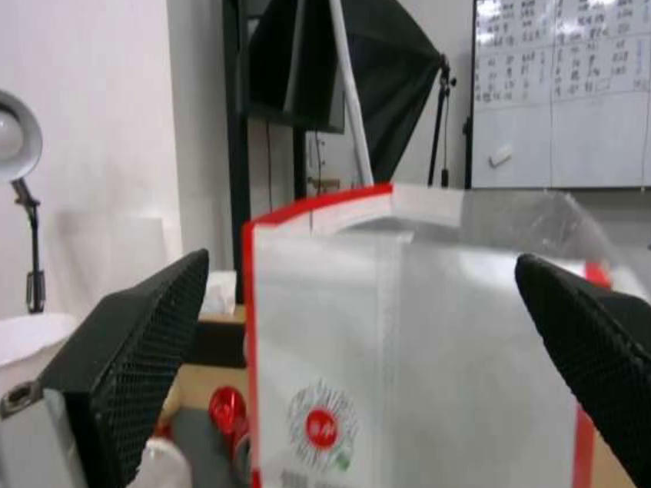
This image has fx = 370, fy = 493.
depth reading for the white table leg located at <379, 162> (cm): not found
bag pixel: <420, 383>
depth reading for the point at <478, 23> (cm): 219
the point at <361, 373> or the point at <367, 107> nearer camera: point at <361, 373>
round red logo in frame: 1
